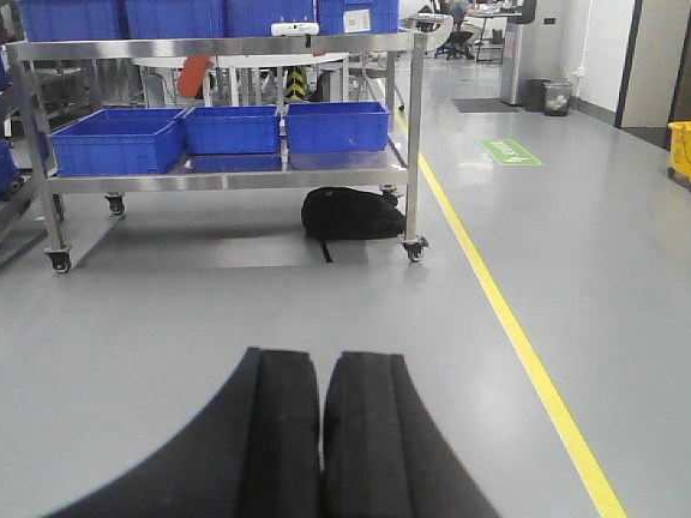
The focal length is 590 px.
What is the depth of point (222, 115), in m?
2.780
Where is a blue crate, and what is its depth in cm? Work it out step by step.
Location: (340, 126)
Opposite edges: (287, 128), (388, 126)
Size in pixels = sqrt((388 - 287)^2 + (128 - 126)^2) = 101 px
True size ≈ 43.4 cm
Distance = focal length * true size / size in pixels = 590 * 43.4 / 101 = 253.5 cm
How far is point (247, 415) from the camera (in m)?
0.093
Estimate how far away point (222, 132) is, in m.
2.574
